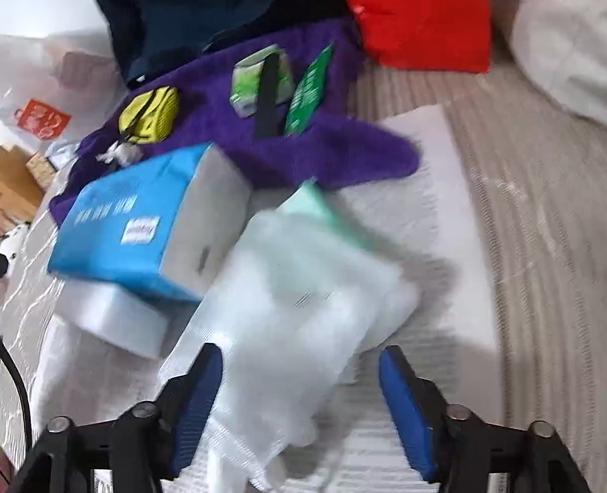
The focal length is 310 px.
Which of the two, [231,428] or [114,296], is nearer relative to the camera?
[231,428]

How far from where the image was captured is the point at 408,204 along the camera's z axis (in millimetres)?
167

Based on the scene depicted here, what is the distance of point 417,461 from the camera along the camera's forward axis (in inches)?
2.50

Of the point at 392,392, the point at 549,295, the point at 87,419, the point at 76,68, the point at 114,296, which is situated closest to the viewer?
the point at 392,392

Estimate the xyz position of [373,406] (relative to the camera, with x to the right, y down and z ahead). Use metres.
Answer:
(0.032, 0.070, 0.121)

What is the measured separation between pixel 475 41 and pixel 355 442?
0.292m

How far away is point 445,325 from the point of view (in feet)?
0.423

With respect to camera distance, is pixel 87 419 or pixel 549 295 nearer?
pixel 549 295

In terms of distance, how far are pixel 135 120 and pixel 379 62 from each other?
0.950 ft

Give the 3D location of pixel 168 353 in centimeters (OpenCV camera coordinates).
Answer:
(-8.5, 6.6, 17.2)

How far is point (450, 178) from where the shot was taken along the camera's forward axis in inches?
6.45

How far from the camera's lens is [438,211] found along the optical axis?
0.518ft

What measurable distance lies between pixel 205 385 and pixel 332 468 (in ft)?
0.236

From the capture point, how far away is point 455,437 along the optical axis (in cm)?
6.1

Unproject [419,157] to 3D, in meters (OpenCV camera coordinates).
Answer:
(0.071, -0.056, 0.177)

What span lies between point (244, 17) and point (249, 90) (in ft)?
0.581

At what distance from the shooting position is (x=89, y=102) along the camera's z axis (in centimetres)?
38.2

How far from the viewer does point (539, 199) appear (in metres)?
0.142

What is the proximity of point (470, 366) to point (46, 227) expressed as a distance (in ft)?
1.800

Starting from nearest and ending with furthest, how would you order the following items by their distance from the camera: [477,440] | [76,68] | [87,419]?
[477,440]
[87,419]
[76,68]

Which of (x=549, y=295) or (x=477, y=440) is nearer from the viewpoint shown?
(x=477, y=440)

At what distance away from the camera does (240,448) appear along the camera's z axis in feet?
0.339
